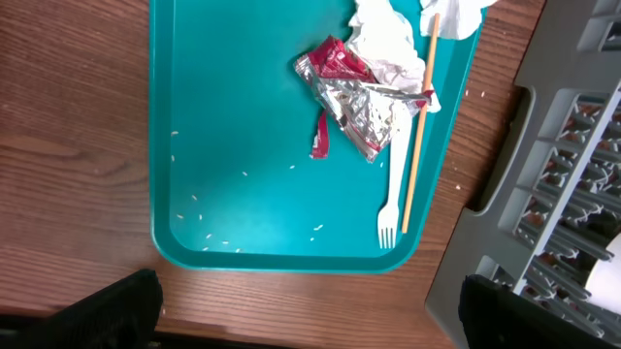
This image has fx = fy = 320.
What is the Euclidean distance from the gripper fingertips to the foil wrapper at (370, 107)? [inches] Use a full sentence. The straight-line distance between the gripper tips and the foil wrapper at (370, 107) is 9.1 in.
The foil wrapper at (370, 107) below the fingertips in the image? No.
